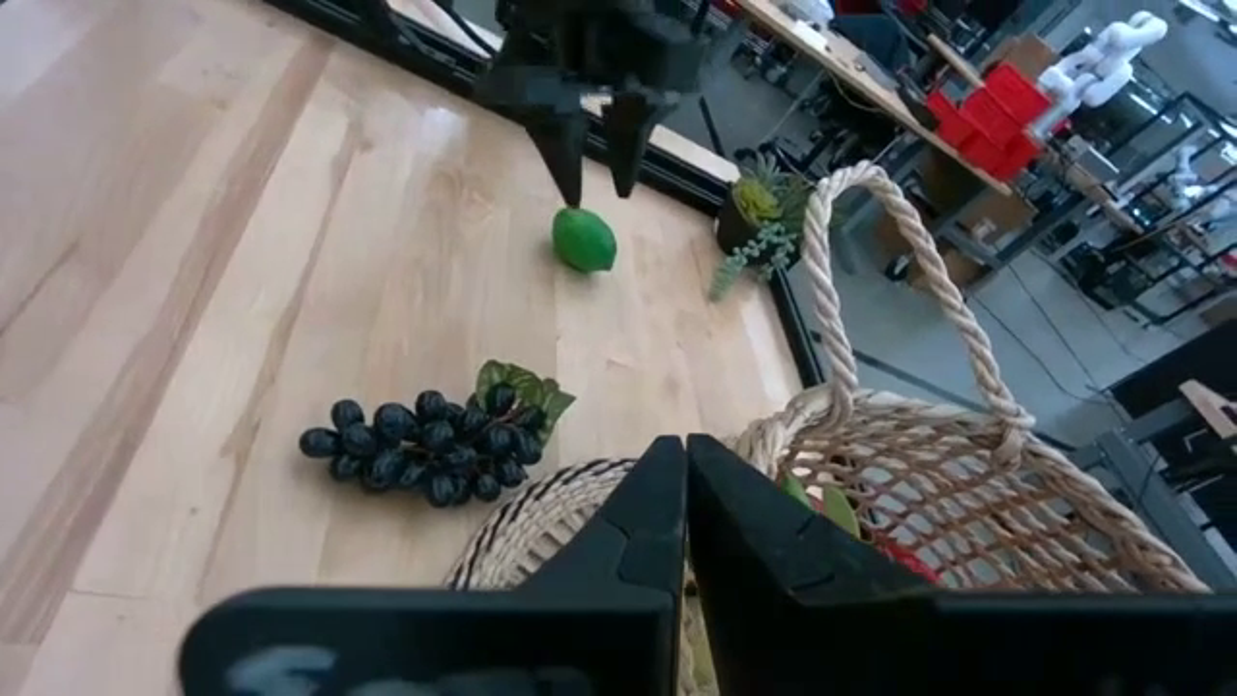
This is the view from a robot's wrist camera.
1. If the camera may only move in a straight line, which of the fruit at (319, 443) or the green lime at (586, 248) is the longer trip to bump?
The green lime.
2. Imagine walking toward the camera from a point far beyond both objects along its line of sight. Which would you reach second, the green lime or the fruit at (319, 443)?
The fruit.
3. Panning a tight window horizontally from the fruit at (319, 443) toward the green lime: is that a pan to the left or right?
Right.
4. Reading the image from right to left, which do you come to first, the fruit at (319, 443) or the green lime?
The green lime.
